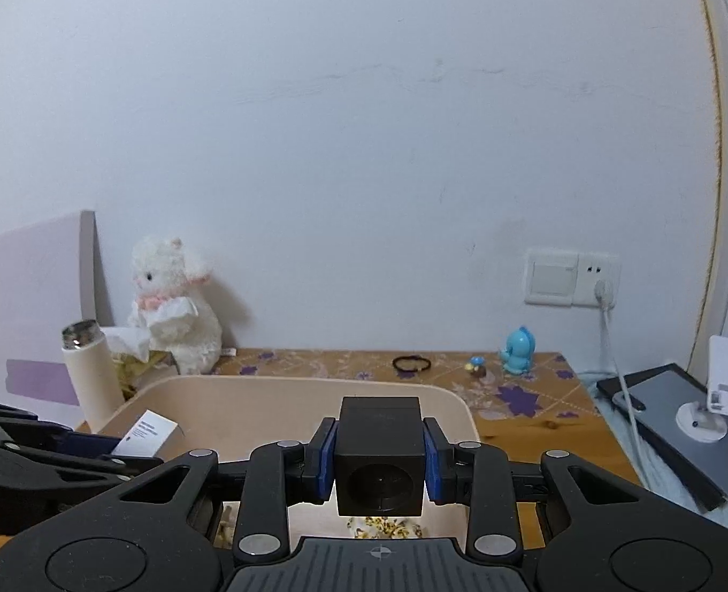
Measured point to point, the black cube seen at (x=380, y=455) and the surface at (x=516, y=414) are 0.418 m apart.
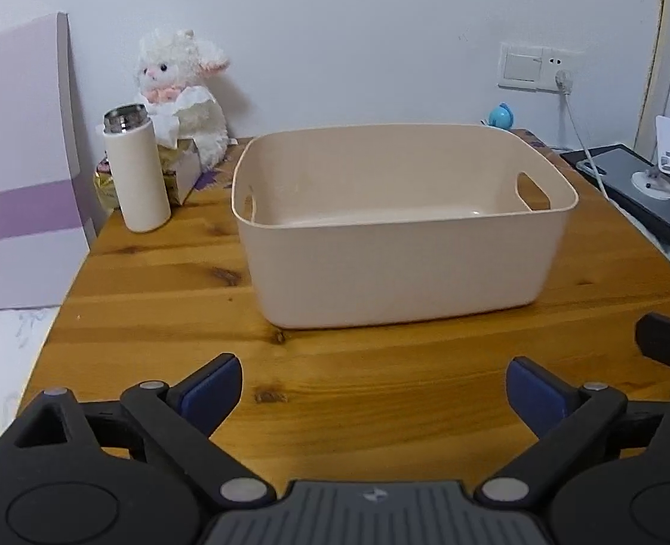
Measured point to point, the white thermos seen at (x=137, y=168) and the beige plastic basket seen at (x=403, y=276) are 0.343 m apart.
